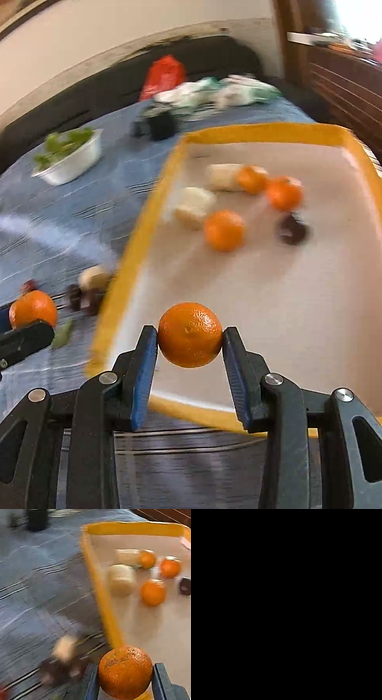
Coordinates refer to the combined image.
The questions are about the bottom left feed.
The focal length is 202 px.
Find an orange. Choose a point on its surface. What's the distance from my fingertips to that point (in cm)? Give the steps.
Where the fingertips would meet: at (125, 668), depth ≈ 13.1 cm
Orange: at (126, 673), depth ≈ 10.6 cm
Forward = object depth - fingertip depth = 10.6 - 13.1 = -2.5 cm
Right of the fingertips ≈ 0.0 cm
Down from the fingertips ≈ -0.4 cm
Distance = √(forward² + right² + down²) = √((-2.5)² + 0.0² + (-0.4)²) = 2.5 cm
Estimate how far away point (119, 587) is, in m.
0.26
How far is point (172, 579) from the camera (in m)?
0.33
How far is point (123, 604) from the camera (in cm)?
27.2
